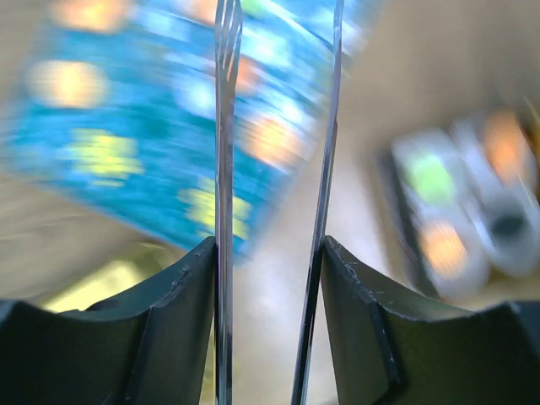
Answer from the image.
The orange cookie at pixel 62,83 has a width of 1.8 inches.
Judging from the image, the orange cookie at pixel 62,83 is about 3.1 inches long.
